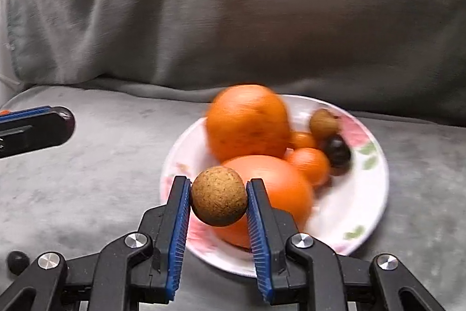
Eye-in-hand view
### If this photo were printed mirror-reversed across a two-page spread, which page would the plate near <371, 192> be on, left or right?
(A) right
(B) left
B

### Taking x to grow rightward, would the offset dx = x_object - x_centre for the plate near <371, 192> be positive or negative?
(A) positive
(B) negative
A

